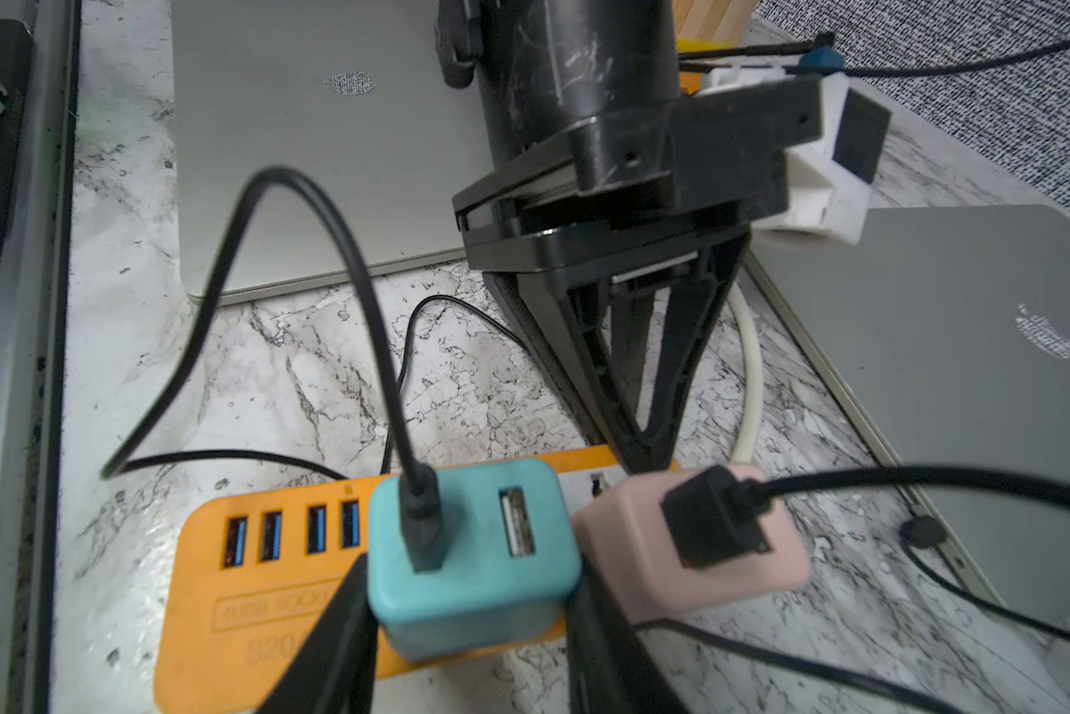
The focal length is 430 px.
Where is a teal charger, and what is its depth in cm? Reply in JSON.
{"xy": [502, 583], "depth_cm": 7.5}
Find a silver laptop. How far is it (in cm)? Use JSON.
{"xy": [307, 73], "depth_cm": 30.2}
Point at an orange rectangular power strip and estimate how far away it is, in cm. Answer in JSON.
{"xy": [268, 548], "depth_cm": 11.4}
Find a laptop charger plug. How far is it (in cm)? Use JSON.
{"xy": [676, 537], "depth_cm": 9.0}
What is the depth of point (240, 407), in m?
0.17
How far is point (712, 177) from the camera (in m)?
0.09
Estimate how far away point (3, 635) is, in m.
0.13
